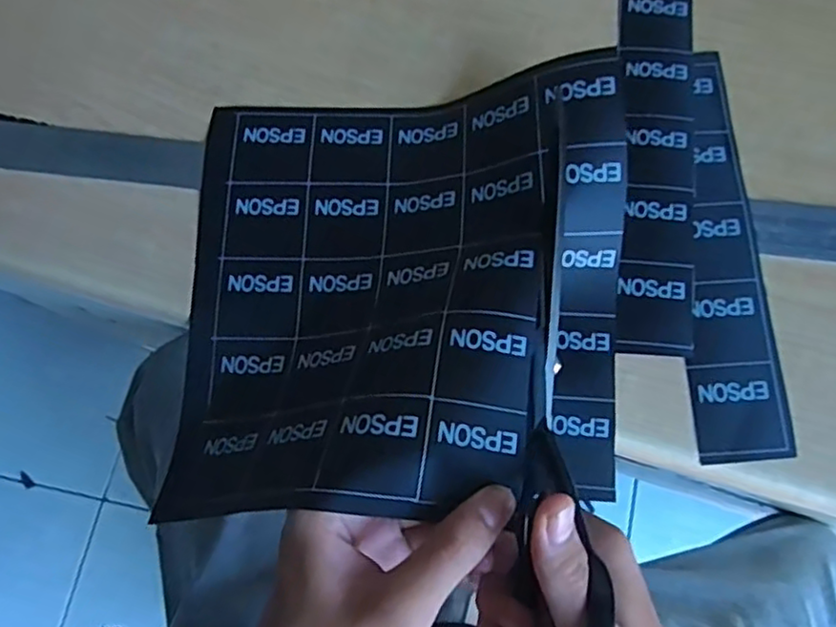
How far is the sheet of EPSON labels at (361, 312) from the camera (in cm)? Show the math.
Opposite edges: (191, 288), (617, 288)
Real size ~ 19.1 cm
Size in the image = 617 - 191 = 426 px
Focal length ~ 660 px
Depth = focal length * real size / size in the image = 660 * 19.1 / 426 = 29.6 cm
